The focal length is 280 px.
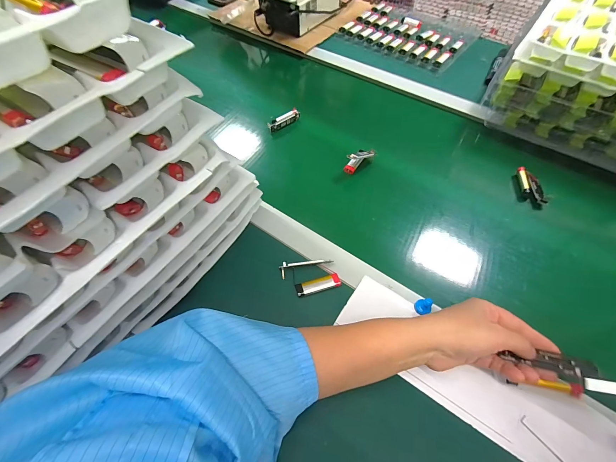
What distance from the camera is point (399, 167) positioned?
135.1cm

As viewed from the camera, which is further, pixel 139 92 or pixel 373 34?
pixel 373 34

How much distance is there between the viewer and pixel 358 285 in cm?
35.1

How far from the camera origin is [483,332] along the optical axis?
0.815 ft

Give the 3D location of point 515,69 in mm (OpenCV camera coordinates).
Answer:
(365, -285, 493)

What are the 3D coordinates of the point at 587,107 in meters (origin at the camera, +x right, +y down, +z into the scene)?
(0.452, -0.199, 0.453)

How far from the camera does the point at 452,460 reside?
26.5 cm

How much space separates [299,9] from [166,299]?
0.71 metres

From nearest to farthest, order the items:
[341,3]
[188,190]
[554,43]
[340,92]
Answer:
[188,190], [554,43], [341,3], [340,92]

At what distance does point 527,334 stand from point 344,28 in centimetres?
77.3

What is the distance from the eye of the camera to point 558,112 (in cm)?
48.4

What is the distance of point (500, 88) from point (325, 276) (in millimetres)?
456

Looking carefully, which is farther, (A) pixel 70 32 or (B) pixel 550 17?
(B) pixel 550 17

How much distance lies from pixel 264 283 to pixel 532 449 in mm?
316

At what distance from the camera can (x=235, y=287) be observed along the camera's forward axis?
1.141 feet

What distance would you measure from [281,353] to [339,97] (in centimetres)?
131.9

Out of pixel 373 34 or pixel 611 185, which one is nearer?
pixel 611 185

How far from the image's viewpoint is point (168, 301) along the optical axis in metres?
0.31

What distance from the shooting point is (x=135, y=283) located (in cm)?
24.4

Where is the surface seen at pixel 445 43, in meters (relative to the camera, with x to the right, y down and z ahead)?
(0.330, -0.452, 0.674)

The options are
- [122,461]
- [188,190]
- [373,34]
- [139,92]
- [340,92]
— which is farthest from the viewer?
[340,92]

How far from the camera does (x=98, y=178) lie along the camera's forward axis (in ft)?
0.71

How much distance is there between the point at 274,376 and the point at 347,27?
0.82m
